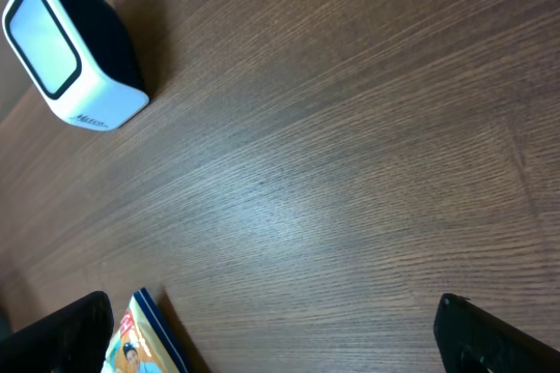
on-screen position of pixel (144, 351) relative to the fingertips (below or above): below
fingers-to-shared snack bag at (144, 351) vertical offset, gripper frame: down by 21.7 centimetres
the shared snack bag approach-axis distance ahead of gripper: 16.1 centimetres
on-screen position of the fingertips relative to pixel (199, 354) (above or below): above
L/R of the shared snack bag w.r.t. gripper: left
